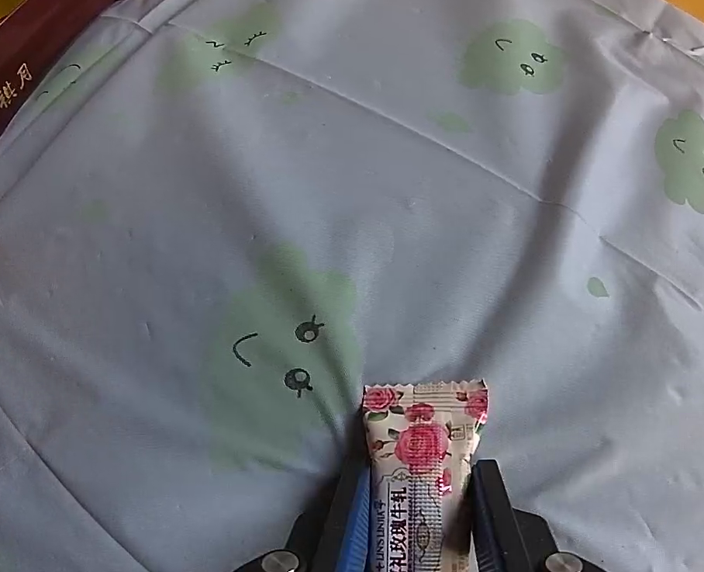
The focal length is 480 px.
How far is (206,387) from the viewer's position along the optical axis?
0.414 feet

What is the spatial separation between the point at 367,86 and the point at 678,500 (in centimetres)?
18.2

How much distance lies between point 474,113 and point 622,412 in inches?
4.74

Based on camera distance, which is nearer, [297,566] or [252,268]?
[297,566]

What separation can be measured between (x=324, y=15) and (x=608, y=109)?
0.137 m

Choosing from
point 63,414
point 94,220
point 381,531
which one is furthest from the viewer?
point 94,220

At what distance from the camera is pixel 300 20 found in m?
0.202

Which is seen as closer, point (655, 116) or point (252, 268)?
point (252, 268)

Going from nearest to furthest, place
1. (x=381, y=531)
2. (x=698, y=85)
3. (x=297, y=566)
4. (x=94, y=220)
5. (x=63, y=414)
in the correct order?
(x=297, y=566) → (x=381, y=531) → (x=63, y=414) → (x=94, y=220) → (x=698, y=85)

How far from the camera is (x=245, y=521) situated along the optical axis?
0.357ft

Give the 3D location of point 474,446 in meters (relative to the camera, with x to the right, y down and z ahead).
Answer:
(0.029, 0.039, 0.108)

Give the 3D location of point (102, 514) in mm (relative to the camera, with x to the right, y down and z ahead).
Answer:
(-72, 60, 109)

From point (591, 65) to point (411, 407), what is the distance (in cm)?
18.2

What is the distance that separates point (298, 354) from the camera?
13.0 cm

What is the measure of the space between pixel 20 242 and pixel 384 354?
146 millimetres

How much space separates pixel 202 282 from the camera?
14.1 cm

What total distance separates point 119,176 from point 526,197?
148 mm

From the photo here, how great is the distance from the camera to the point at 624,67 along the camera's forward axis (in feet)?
0.617

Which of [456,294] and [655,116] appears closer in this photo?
[456,294]

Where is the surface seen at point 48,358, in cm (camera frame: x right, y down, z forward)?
(-10.0, 1.9, 13.1)

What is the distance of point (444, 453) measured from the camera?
10.7 cm

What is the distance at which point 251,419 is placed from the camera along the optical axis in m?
0.122

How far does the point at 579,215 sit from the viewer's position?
0.149m
